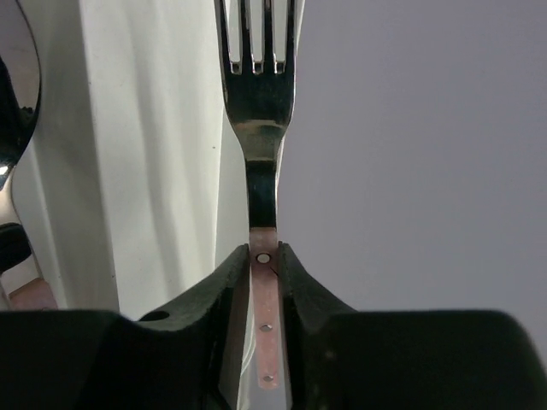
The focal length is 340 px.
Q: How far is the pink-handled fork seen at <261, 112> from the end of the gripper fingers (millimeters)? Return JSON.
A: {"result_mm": 65}
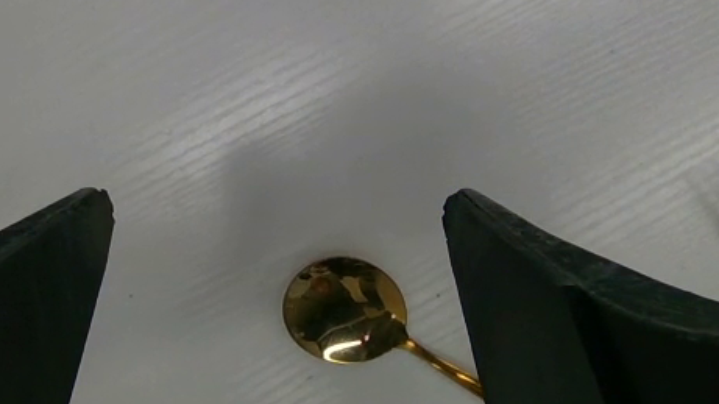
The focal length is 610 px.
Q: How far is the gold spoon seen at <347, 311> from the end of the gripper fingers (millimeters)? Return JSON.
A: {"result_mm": 74}
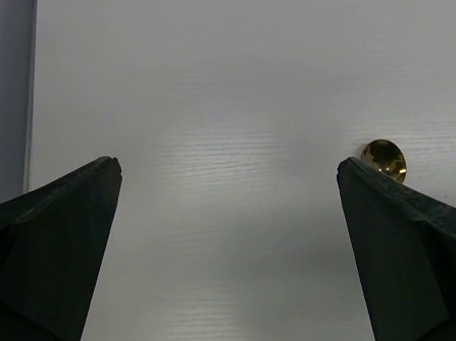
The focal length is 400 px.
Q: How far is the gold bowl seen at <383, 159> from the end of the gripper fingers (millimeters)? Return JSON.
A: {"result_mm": 217}
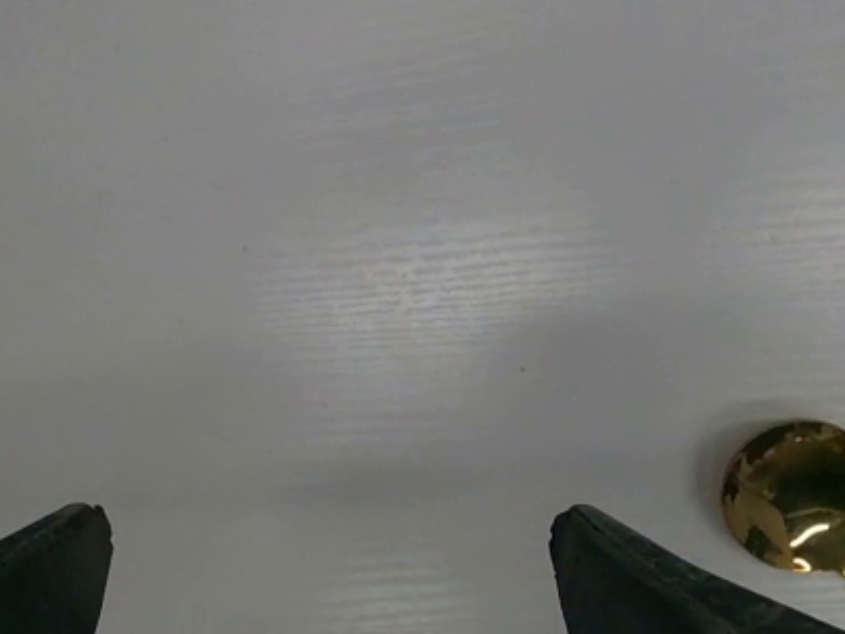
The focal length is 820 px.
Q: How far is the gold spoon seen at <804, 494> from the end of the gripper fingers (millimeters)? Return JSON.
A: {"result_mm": 129}
